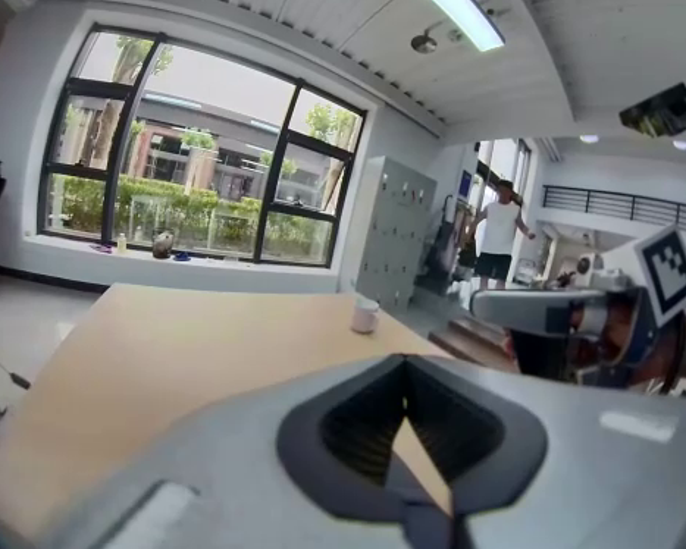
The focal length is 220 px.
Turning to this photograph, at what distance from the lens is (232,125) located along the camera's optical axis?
192.2 centimetres

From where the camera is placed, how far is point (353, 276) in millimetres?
2382

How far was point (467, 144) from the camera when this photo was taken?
9.588 feet

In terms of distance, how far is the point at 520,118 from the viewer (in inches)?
61.80

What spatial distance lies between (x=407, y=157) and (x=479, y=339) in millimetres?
2399

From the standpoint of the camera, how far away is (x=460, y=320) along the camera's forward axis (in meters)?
2.30

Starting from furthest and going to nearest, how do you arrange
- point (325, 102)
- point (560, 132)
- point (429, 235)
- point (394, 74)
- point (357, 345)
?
1. point (429, 235)
2. point (325, 102)
3. point (394, 74)
4. point (560, 132)
5. point (357, 345)

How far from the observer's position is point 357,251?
2.32 meters

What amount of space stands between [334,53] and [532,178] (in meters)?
5.40

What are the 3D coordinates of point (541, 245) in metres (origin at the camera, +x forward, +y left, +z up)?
(4.306, -5.169, 0.621)

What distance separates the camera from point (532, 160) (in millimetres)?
3788

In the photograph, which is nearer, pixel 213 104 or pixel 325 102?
pixel 213 104

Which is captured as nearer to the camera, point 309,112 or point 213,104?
point 213,104

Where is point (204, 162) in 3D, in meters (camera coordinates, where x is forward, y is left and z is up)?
(1.955, 1.445, 1.071)

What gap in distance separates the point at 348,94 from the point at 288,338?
2626 mm

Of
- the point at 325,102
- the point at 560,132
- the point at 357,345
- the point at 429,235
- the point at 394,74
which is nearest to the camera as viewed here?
the point at 357,345

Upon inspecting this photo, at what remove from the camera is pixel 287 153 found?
2240mm

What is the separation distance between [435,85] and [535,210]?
14.982ft

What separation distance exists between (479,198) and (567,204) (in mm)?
2481

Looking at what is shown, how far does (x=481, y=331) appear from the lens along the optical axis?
2058mm

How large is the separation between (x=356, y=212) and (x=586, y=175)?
219.83 inches

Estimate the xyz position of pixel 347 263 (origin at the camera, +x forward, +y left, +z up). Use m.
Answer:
(2.515, -0.047, 0.124)
